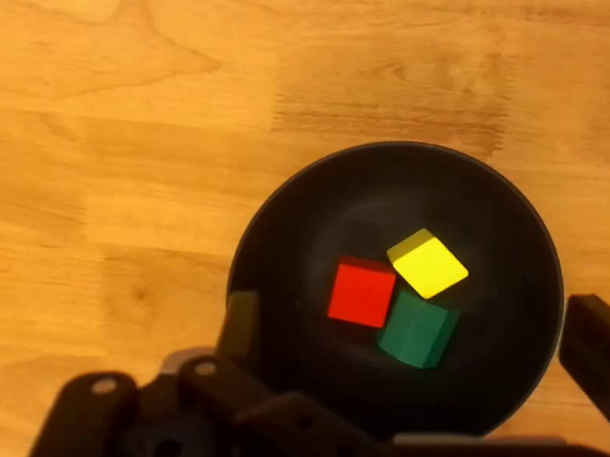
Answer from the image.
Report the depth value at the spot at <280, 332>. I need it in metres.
0.334
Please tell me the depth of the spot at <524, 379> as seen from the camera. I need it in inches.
11.5
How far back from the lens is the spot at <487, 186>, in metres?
0.288
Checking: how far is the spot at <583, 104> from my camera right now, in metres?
0.331
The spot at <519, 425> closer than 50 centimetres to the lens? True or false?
True.
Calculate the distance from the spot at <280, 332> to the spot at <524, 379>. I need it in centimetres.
13.6
